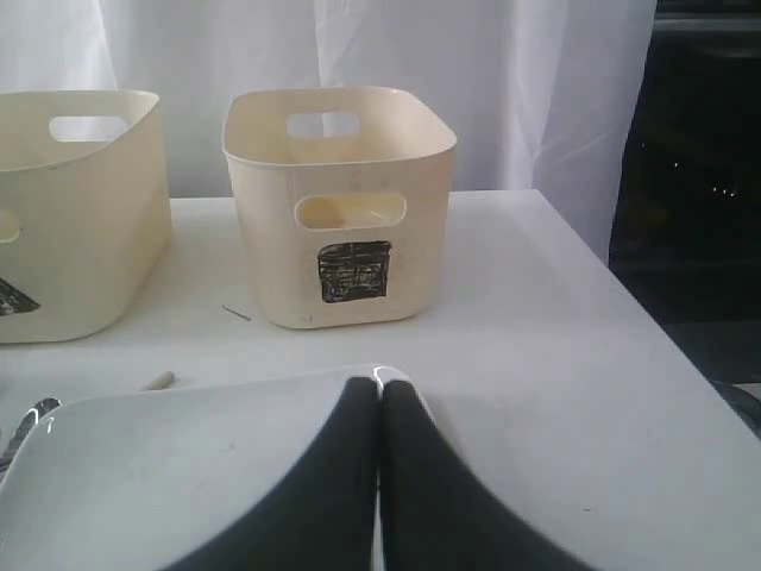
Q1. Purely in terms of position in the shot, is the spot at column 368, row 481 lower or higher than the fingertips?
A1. lower

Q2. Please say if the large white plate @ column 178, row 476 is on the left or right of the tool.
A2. left

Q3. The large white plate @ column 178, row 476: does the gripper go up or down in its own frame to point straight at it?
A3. down

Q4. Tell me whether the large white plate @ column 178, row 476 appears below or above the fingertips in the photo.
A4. below

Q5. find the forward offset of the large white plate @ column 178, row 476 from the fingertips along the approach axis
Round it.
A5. 17 centimeters

